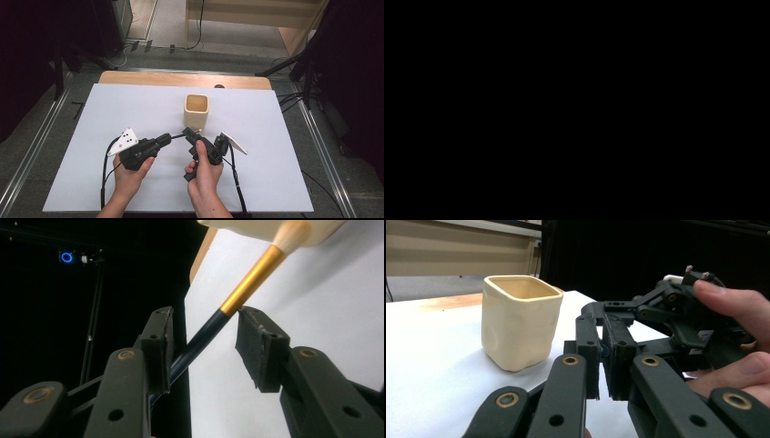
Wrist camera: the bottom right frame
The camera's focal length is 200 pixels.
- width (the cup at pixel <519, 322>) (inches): 4
